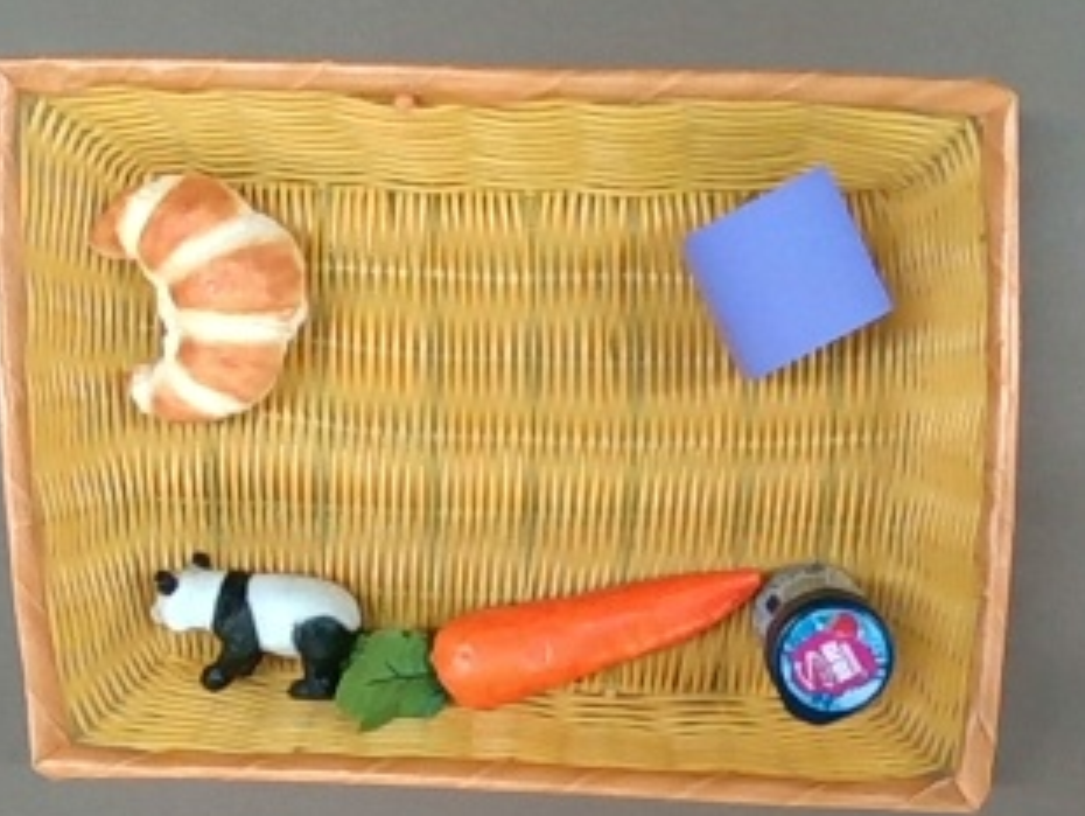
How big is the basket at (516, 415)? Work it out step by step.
Actual size ≈ 40.1 cm
Edges: (0, 421), (1012, 444)
Size in the image = √((1012 - 0)² + (444 - 421)²) = 1012 px
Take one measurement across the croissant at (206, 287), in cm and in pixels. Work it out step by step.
Actual size ≈ 9.7 cm
Edges: (178, 175), (238, 413)
Size in the image = √((238 - 178)² + (413 - 175)²) = 245 px
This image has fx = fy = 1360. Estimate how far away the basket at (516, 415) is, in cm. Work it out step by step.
Depth = focal length · actual size / size in the image = 1360 · 40.1 / 1012 = 53.9 cm
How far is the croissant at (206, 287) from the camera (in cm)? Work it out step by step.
Depth = focal length · actual size / size in the image = 1360 · 9.7 / 245 = 53.8 cm
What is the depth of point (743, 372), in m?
0.580
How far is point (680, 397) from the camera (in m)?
0.585
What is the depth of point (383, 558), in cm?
60.0
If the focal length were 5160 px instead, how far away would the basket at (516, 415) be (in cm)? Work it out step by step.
Depth = focal length · actual size / size in the image = 5160 · 40.1 / 1012 = 204.5 cm
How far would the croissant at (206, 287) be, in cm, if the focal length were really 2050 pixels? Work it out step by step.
Depth = focal length · actual size / size in the image = 2050 · 9.7 / 245 = 81.2 cm
